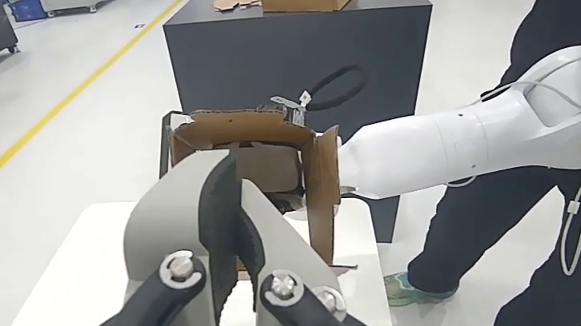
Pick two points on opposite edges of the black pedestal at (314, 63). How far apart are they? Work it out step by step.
Physical size ~ 70.8 cm
Edges: (174, 76), (423, 53)
Size in pixels = sqrt((423 - 174)**2 + (76 - 53)**2) = 250 px
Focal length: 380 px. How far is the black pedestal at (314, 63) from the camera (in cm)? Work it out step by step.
Depth = focal length * physical size / size in pixels = 380 * 70.8 / 250 = 107.6 cm
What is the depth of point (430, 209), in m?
1.621
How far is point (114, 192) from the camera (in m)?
1.967
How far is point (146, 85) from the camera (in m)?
2.995
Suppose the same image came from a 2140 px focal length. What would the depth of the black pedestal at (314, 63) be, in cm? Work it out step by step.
Depth = focal length * physical size / size in pixels = 2140 * 70.8 / 250 = 606.0 cm
